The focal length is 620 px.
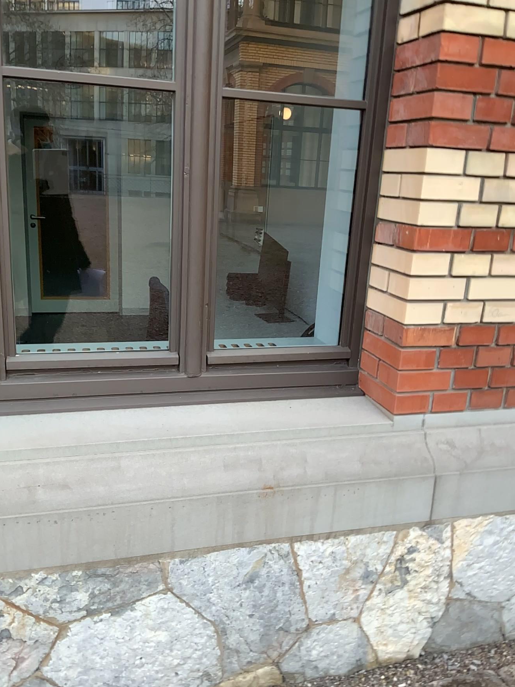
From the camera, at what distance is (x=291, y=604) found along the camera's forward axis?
1.85m

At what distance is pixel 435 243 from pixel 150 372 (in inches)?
36.1

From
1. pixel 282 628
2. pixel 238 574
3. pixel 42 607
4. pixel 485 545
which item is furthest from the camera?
pixel 485 545

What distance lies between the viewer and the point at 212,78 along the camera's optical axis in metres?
1.69

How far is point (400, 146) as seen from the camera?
1770mm

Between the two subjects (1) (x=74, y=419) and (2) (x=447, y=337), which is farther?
(2) (x=447, y=337)

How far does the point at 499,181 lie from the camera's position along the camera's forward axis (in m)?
1.74

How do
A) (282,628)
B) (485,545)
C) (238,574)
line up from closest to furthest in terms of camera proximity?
(238,574) → (282,628) → (485,545)

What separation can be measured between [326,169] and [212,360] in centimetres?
188

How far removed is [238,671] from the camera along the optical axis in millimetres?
1879

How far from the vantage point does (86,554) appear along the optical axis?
161cm

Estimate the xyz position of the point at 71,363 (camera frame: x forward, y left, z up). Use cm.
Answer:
(181, 54, -6)

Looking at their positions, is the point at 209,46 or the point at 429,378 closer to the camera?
the point at 209,46

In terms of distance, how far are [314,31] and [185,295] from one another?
259 cm

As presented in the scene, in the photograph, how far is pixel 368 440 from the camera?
1840 mm

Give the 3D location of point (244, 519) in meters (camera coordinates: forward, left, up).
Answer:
(1.71, 0.04, -0.48)

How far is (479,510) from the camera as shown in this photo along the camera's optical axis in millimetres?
1945

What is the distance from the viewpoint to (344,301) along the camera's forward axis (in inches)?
80.9

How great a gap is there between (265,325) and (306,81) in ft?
5.12

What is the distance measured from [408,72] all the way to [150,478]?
1317 millimetres

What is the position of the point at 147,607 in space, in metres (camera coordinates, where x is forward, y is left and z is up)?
(1.70, 0.30, -0.72)

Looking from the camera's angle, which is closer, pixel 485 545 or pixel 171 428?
pixel 171 428

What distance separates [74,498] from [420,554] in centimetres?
107
